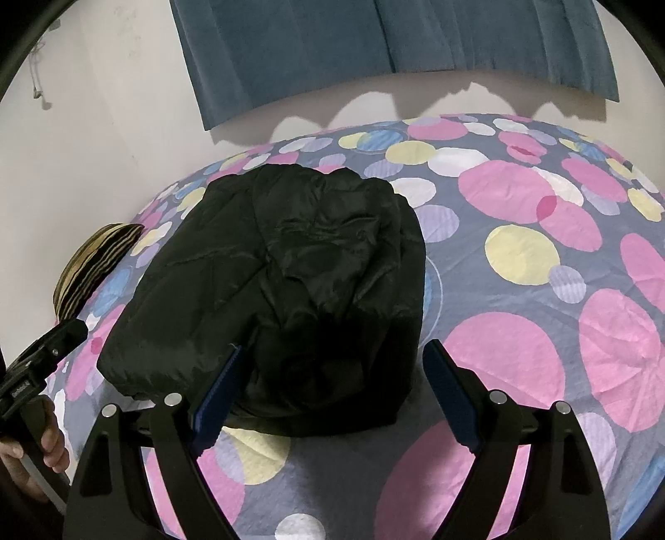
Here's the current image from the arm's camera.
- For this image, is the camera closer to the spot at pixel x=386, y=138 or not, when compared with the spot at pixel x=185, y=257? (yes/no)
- No
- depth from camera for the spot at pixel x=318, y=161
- 51.1 cm
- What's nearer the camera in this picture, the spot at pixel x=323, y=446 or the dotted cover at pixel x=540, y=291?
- The spot at pixel x=323, y=446
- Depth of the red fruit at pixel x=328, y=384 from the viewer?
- No red fruit in this image
